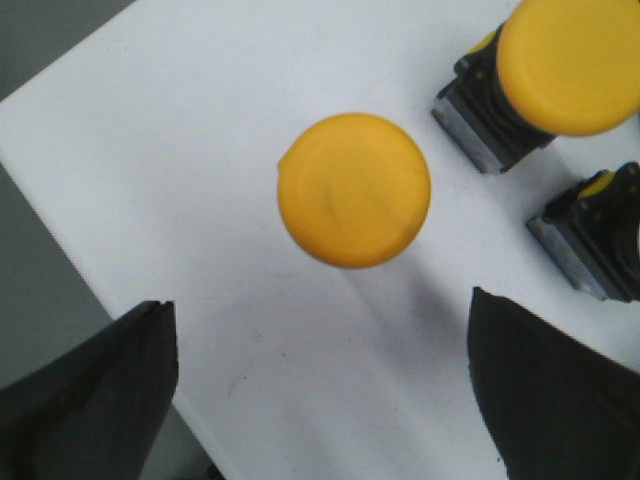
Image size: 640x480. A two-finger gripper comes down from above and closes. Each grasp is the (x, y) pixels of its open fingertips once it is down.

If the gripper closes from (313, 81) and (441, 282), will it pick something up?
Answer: Yes

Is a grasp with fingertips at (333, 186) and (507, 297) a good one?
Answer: No

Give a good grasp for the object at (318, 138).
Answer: [[264, 140], [432, 253]]

